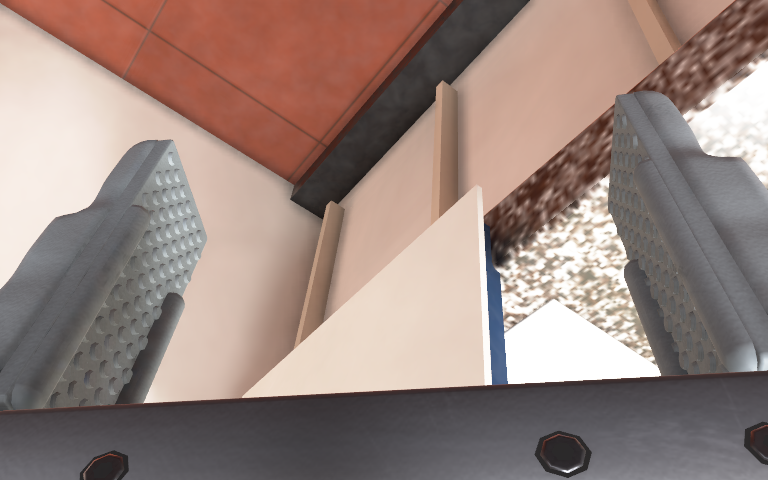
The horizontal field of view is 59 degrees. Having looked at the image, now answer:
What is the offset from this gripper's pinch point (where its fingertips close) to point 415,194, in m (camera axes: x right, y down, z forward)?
(0.058, -0.071, 1.128)

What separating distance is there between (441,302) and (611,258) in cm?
16.0

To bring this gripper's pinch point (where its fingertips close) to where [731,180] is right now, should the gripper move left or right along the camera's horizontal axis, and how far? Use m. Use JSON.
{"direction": "right", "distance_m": 0.053}

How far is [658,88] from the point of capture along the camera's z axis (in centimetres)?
55.9

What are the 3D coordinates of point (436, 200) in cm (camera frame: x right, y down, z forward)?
(8.4, -6.3, 108.0)

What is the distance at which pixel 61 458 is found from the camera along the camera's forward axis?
67mm

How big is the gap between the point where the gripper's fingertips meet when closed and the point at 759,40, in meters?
0.448

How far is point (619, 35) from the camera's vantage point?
94.9 cm

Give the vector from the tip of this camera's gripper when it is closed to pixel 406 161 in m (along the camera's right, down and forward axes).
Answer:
(0.045, -0.150, 1.266)

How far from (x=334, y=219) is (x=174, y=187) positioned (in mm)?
1413

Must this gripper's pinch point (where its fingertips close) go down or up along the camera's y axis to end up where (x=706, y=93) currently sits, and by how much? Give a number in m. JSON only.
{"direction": "up", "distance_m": 0.095}

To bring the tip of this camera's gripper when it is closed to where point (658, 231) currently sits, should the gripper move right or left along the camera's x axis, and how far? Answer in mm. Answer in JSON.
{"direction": "right", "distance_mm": 41}

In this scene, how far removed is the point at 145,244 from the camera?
0.436 feet

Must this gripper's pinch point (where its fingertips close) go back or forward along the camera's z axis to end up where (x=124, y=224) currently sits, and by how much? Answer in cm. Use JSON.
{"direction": "back", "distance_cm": 3.0}

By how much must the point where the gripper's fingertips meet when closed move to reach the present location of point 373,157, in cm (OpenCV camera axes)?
(-2.7, -17.7, 142.3)

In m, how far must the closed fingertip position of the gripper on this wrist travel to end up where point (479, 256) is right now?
0.445

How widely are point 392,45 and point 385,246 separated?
18.41 inches

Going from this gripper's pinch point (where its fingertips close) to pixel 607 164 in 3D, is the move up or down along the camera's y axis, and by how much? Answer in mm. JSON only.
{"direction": "up", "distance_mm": 48}

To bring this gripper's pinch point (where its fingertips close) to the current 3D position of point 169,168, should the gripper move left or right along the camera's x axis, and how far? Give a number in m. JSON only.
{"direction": "left", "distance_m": 0.049}

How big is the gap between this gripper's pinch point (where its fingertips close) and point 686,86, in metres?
0.457
